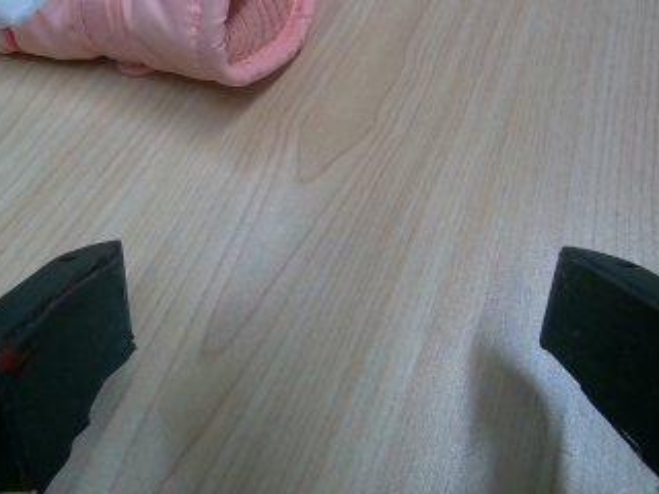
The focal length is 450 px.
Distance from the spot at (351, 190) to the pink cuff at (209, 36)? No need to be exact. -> The segment joining the pink cuff at (209, 36) and the spot at (351, 190) has a length of 6 centimeters.
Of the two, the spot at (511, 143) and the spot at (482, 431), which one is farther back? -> Of the spot at (511, 143) and the spot at (482, 431), the one farther from the camera is the spot at (511, 143).
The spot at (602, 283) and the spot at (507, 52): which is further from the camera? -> In terms of distance to the camera, between the spot at (602, 283) and the spot at (507, 52) the larger belongs to the spot at (507, 52).
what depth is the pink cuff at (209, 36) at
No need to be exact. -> The pink cuff at (209, 36) lies at roughly 13 centimeters from the camera.
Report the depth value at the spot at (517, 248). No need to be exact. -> The z-distance from the camera to the spot at (517, 248) is 12 centimeters.
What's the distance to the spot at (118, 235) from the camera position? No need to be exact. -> In camera coordinates, the spot at (118, 235) has a depth of 13 centimeters.
